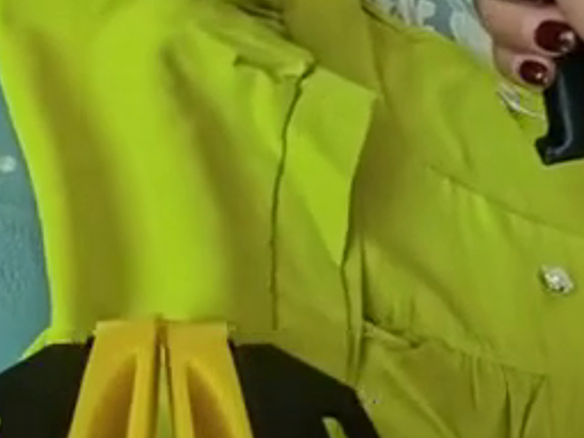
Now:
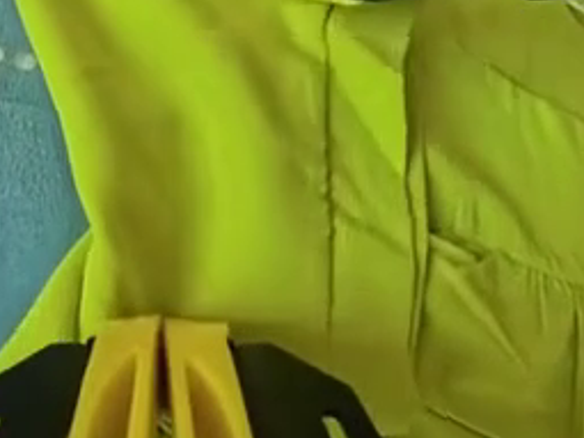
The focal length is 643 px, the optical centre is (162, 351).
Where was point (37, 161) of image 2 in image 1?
[14, 257]
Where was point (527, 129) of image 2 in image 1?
[464, 225]
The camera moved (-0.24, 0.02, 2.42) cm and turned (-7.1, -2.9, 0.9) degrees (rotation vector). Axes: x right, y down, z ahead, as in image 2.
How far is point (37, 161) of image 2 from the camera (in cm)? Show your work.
In image 1: (14, 257)
Lens distortion: too large to triangulate
Depth ~ 20.6 cm
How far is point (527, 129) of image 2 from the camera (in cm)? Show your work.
In image 1: (464, 225)
Lens distortion: too large to triangulate
Depth ~ 26.4 cm
